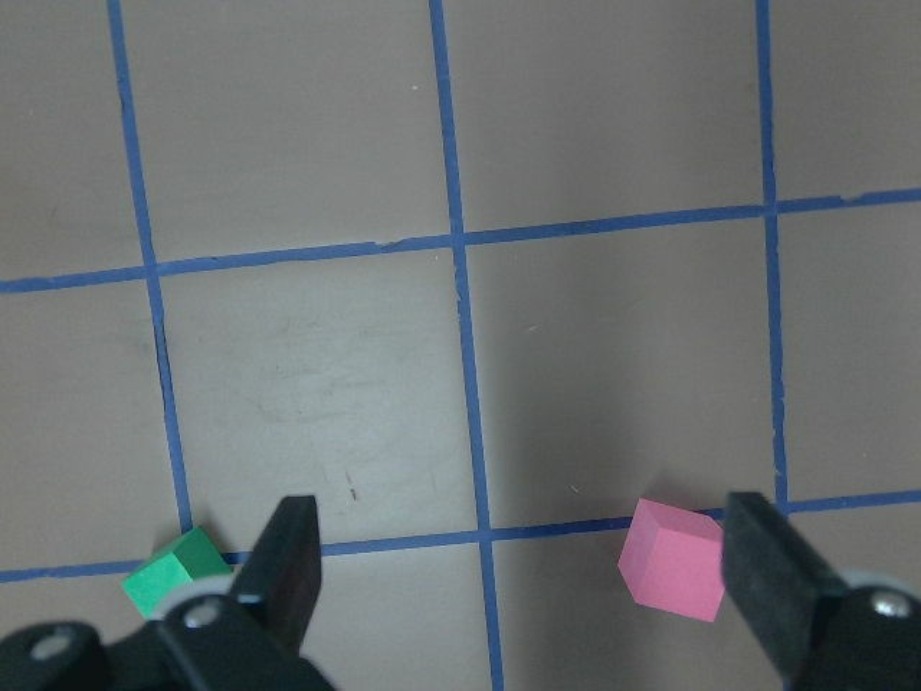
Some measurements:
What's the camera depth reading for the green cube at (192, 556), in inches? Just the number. 20
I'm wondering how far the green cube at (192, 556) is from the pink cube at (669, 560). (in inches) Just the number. 14
